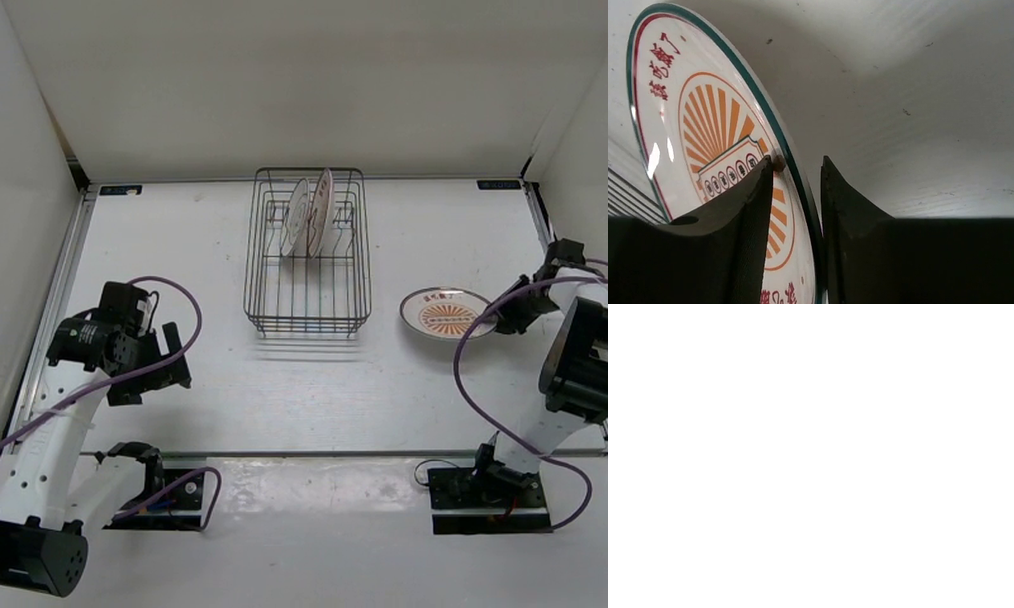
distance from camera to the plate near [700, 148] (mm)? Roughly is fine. 203 mm
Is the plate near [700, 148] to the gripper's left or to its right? left
